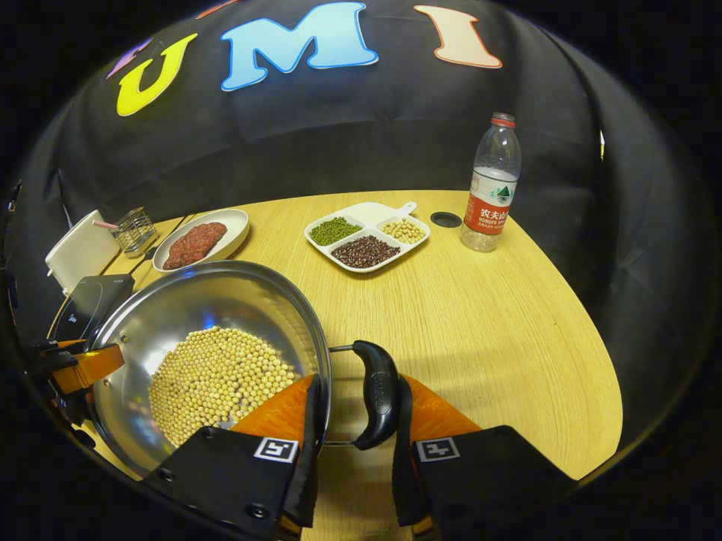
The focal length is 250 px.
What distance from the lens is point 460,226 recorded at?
375 mm

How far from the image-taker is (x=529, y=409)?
137mm

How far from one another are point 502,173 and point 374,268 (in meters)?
0.21

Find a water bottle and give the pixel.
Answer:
(490, 188)

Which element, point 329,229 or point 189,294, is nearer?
point 189,294

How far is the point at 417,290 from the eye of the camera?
0.27 m

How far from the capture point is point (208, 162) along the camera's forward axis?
1.545 feet

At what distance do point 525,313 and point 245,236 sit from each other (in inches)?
17.32

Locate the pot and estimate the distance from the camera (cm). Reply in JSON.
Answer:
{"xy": [210, 300], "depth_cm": 21.5}

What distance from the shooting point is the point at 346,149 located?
1.556 feet

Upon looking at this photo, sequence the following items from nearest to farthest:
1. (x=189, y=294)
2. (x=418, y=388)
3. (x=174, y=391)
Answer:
(x=418, y=388)
(x=174, y=391)
(x=189, y=294)

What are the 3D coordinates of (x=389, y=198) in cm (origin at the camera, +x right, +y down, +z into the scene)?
(6.2, -17.2, 48.9)

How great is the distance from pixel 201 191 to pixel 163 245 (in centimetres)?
25.4

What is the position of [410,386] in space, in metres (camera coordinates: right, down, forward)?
(0.026, 0.069, 0.112)

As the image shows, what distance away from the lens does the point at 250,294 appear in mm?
204

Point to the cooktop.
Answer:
(86, 300)

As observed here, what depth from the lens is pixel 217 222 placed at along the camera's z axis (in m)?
0.42

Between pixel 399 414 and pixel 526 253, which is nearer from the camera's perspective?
pixel 399 414

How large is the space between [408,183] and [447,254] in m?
0.29

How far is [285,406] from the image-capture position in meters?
0.09
